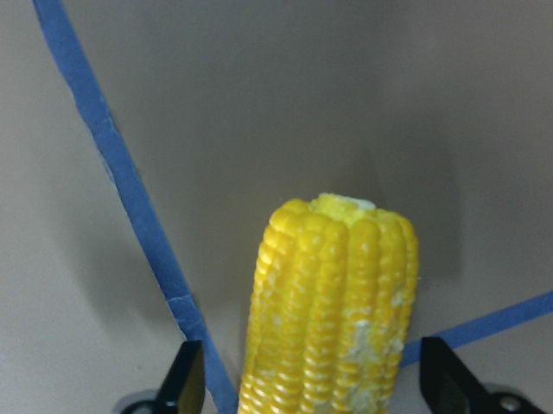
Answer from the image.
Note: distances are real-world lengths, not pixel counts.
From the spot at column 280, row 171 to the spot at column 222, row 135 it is 2.5 centimeters.
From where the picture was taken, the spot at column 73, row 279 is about 15.3 centimeters away.
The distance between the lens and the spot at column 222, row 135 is 14.6 centimeters.
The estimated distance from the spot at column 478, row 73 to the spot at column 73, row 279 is 17.0 centimeters.
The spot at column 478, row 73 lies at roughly 14.8 centimeters from the camera.
